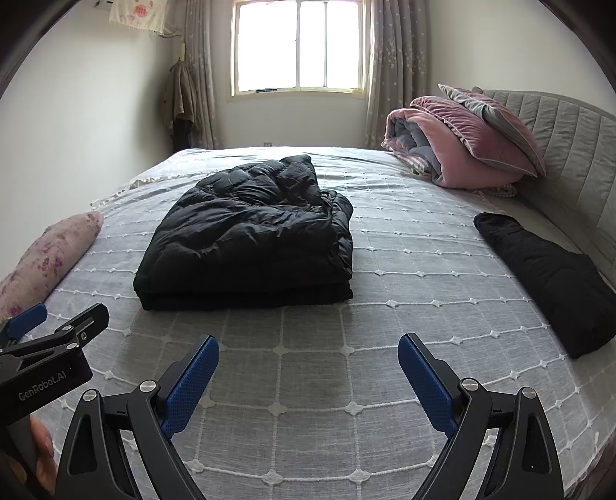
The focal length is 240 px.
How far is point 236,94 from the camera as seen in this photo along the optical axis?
1999 millimetres

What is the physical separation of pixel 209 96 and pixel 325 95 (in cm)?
126.3

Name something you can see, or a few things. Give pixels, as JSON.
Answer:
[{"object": "cushion", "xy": [497, 115]}, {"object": "pink quilt", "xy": [454, 154]}, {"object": "headboard", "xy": [570, 154]}, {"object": "bed", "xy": [308, 404]}]

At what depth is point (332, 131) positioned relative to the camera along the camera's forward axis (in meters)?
2.267

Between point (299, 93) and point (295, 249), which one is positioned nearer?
point (295, 249)

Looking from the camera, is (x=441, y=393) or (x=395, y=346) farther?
(x=395, y=346)

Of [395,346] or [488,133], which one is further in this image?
[488,133]

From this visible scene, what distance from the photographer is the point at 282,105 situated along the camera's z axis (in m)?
2.103

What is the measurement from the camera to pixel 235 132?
2245mm

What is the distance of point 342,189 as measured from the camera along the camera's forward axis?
56.8 centimetres

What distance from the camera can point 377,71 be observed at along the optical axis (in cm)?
174.2

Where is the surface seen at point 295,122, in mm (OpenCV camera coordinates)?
(-146, -1566, 2218)

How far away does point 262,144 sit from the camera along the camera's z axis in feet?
7.699

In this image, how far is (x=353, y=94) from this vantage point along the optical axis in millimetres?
2003

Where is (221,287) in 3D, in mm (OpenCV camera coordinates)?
(-95, 23, 249)

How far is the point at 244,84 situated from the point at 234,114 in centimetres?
39.9

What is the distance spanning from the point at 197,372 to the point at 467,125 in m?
0.988

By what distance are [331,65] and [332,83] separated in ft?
0.781
